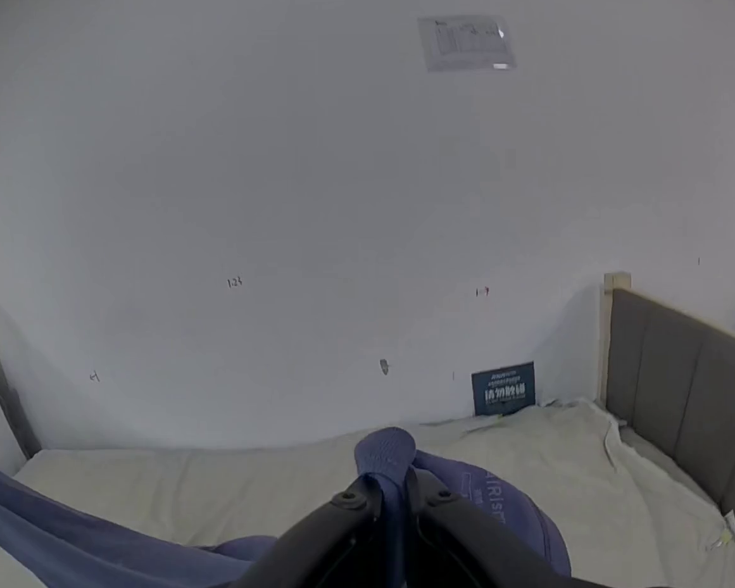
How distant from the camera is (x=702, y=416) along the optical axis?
0.41m

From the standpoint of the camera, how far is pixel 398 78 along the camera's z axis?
30.44 inches

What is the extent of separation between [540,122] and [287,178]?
0.64 metres

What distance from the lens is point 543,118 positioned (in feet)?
2.53

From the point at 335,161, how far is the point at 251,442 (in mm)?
820

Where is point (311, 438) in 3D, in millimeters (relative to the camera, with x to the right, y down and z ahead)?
(-166, 413, 972)

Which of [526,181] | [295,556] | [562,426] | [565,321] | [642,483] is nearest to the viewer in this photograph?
[295,556]

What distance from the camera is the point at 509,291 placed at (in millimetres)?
864

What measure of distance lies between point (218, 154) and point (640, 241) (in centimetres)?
115.6

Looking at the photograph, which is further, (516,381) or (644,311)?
(516,381)

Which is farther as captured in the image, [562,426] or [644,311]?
[562,426]

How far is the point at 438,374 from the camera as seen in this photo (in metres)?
0.92

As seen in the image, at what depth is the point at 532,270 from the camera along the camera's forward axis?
850 mm

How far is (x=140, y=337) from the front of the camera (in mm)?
943

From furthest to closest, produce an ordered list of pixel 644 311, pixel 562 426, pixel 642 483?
pixel 562 426 → pixel 644 311 → pixel 642 483

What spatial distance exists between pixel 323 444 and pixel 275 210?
0.62 m

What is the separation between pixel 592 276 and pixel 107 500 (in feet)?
4.80

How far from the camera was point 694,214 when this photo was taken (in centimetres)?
77.5

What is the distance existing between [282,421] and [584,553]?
32.18 inches

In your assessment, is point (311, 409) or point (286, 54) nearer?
point (286, 54)

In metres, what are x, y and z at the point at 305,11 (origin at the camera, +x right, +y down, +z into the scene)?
(-0.175, -0.727, 0.741)

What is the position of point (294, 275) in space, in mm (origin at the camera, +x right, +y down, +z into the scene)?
(-182, -46, 884)

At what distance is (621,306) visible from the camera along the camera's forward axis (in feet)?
2.31
